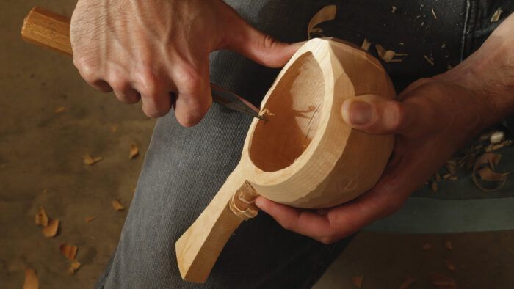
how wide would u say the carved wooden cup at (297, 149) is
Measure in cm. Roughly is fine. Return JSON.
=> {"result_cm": 9}
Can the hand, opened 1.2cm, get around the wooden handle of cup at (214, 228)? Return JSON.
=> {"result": false}
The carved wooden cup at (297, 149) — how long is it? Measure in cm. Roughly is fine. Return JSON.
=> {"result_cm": 20}
